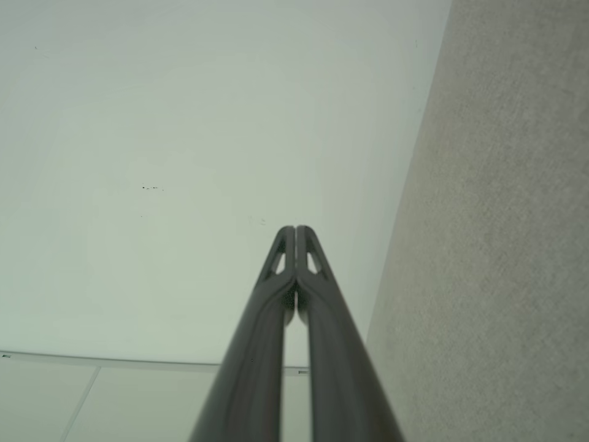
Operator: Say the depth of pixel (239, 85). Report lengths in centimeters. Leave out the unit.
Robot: 53.7
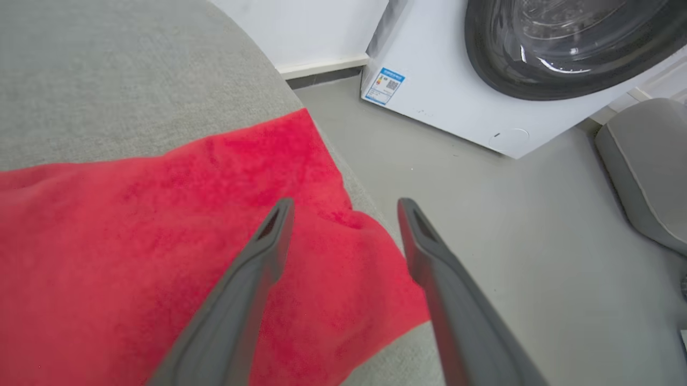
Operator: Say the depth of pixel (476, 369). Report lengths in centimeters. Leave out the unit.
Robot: 5.3
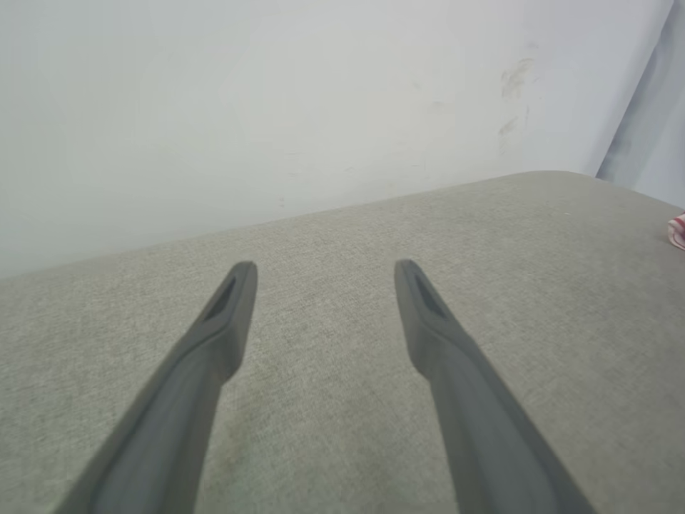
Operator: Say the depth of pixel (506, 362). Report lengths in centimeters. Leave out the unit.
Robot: 19.1
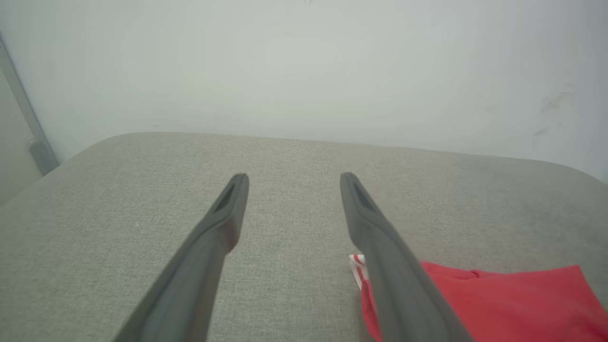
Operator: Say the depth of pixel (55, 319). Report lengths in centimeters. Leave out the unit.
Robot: 16.9
